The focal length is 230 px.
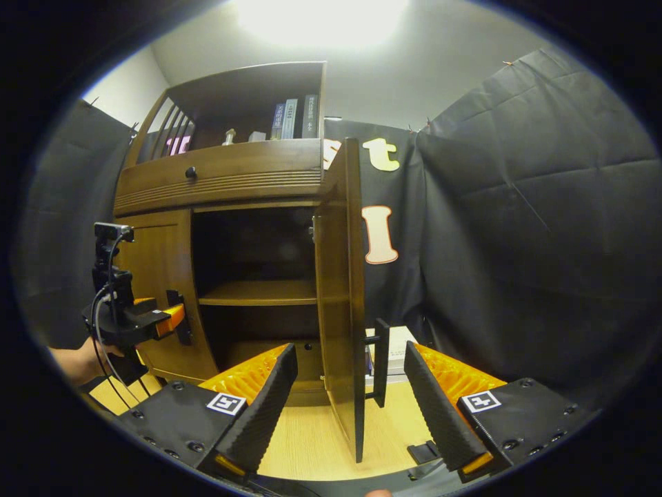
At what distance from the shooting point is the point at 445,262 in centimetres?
90.4

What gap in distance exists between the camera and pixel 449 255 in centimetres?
88.2

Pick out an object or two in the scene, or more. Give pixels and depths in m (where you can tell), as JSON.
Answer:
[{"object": "whole shoe cabinet", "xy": [221, 176], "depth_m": 0.416}, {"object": "round knob", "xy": [190, 172], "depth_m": 0.389}, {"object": "wooden floor", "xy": [307, 441]}]

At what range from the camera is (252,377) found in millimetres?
94

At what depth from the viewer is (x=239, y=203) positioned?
0.426m

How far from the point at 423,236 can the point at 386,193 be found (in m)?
0.321

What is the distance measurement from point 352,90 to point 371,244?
4.036 feet

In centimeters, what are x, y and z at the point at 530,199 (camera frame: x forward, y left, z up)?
(47.6, -63.0, 18.6)

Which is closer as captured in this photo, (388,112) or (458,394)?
(458,394)

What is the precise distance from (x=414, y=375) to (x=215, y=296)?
487 millimetres

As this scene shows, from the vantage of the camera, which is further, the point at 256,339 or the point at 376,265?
the point at 376,265

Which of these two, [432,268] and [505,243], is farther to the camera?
[432,268]

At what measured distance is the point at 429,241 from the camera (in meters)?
1.029

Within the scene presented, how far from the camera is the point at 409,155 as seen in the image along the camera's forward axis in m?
1.172

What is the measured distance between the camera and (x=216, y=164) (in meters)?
0.416

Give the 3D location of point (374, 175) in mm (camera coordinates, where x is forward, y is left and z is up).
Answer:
(1129, -232, 451)

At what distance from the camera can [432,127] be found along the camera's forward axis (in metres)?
0.980

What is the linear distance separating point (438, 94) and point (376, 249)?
52.58 inches
